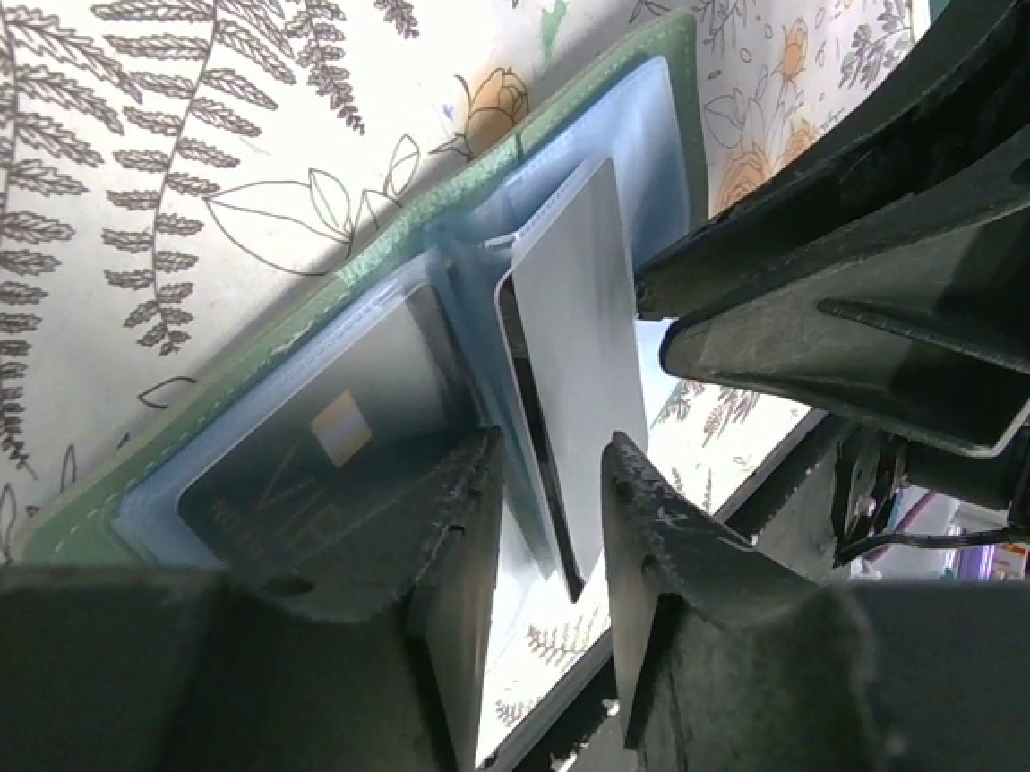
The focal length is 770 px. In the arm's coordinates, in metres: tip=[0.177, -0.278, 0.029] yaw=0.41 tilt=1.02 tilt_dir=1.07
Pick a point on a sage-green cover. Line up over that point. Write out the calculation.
Sage-green cover: pixel (67, 538)
Going straight down, the gripper lands at: (537, 443)
Error right in the picture ~ -0.076 m
Error up in the picture ~ 0.010 m (measured parallel to the ground, though from here the point appears below the landing spot)
Picture right, in the arm's axes = (cos(yaw), sin(yaw)) = (cos(0.41), sin(0.41)) = (0.917, 0.399)
Picture up, in the arm's axes = (-sin(yaw), cos(yaw)) = (-0.399, 0.917)
Move = error right * picture right + error up * picture up = -0.076 * (0.917, 0.399) + 0.010 * (-0.399, 0.917) = (-0.074, -0.021) m
Goal = tip + move = (0.177, -0.278) + (-0.074, -0.021) = (0.103, -0.299) m
Distance to move = sqrt((-0.074)**2 + (-0.021)**2) = 0.077 m
Lined up before the move (within 0.02 m)? 0.077 >= 0.02, so no
